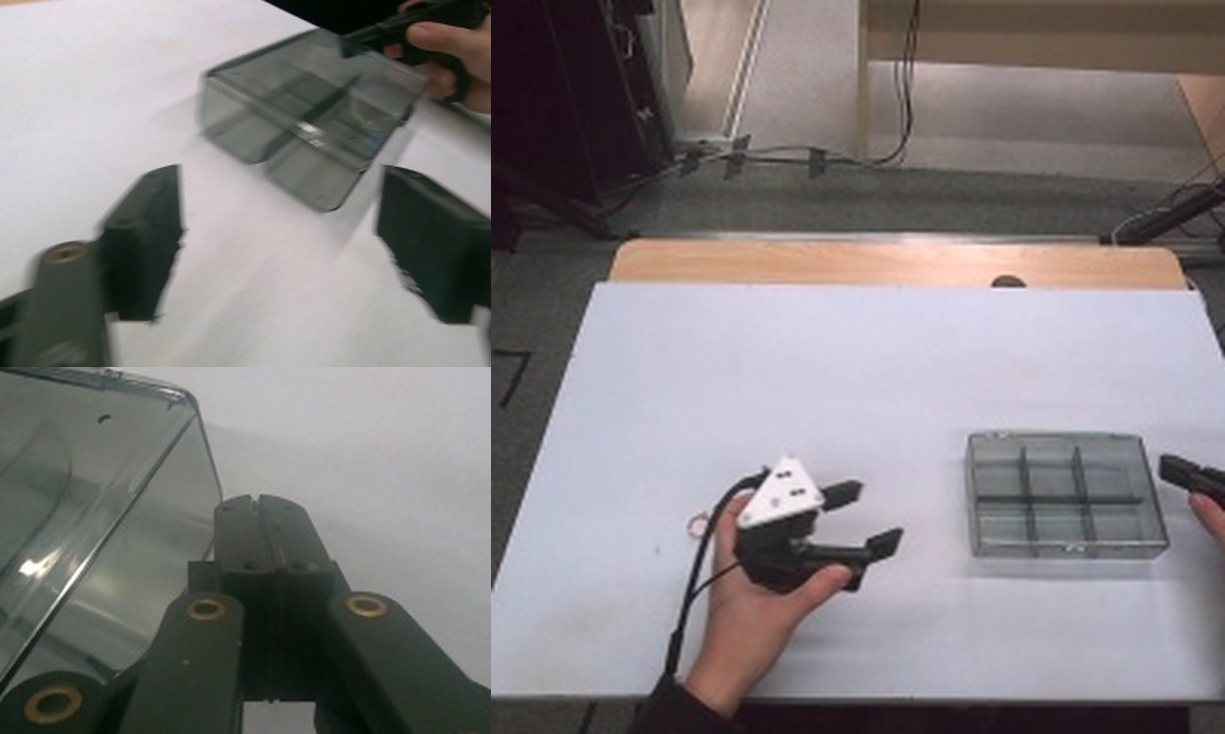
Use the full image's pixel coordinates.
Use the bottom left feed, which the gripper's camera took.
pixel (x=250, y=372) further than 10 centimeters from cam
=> yes
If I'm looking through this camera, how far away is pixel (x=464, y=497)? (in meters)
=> about 0.141 meters
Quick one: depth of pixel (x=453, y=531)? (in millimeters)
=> about 135 millimeters
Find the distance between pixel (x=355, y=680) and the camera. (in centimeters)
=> about 6.4 centimeters
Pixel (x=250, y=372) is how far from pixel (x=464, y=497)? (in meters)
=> about 0.096 meters
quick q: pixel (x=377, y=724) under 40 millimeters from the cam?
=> no
